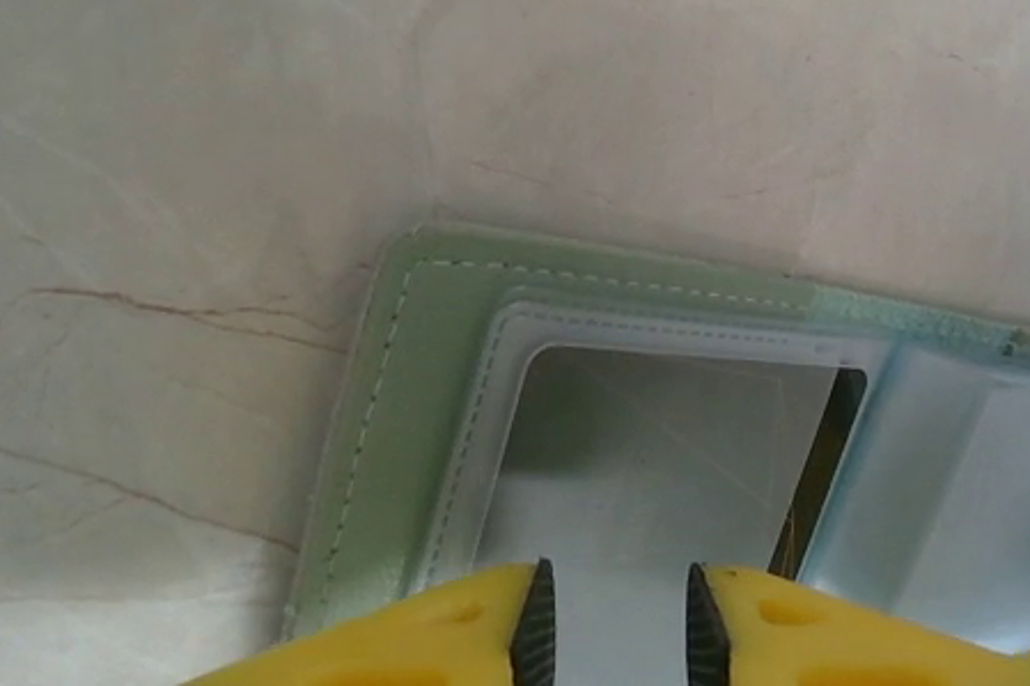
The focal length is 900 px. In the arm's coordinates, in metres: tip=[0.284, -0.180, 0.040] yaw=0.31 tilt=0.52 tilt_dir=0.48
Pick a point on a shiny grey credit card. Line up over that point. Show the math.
Shiny grey credit card: pixel (652, 476)
Spot straight below the gripper: (555, 529)
Error right in the image ≈ 0.014 m
Error up in the image ≈ 0.003 m
Image right, in the arm's axes = (cos(yaw), sin(yaw)) = (cos(0.31), sin(0.31)) = (0.952, 0.305)
Image up, in the arm's axes = (-sin(yaw), cos(yaw)) = (-0.305, 0.952)
Move = error right × image right + error up × image up = 0.014 × (0.952, 0.305) + 0.003 × (-0.305, 0.952) = (0.012, 0.007) m
Target = tip + move = (0.284, -0.180) + (0.012, 0.007) = (0.296, -0.173) m
Distance to move = √(0.012² + 0.007²) = 0.014 m
Already lined up (within 0.02 m)? 0.014 < 0.02, so yes
